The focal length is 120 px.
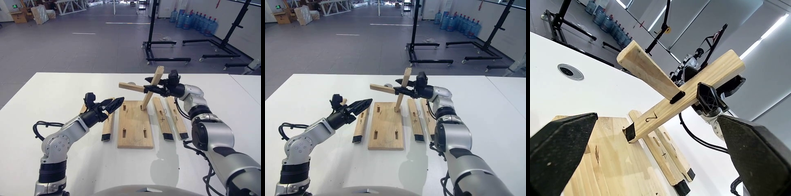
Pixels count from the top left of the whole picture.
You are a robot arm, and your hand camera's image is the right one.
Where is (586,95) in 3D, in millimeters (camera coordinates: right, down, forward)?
(-174, -27, 292)

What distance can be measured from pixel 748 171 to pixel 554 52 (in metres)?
0.45

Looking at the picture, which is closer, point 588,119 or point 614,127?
point 588,119

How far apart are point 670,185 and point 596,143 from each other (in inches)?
7.35

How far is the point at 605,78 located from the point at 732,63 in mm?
362

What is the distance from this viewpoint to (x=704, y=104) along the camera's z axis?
0.20 m

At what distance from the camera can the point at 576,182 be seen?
0.15 m

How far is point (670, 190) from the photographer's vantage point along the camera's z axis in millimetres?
268

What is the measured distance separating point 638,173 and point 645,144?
0.331 feet

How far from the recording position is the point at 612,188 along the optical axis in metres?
0.17

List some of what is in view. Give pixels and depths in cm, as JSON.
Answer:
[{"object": "round grommet", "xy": [570, 71], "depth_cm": 31.1}]

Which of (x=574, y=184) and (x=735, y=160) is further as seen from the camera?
(x=574, y=184)

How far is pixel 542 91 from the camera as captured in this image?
8.71 inches

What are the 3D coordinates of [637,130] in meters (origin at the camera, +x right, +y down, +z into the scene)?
(-0.046, 0.047, 0.246)

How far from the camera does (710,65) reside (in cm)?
19.9

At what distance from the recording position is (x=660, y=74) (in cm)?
17.8

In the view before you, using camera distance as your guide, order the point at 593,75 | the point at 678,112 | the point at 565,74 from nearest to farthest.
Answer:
the point at 678,112 < the point at 565,74 < the point at 593,75

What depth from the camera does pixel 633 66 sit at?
0.15m
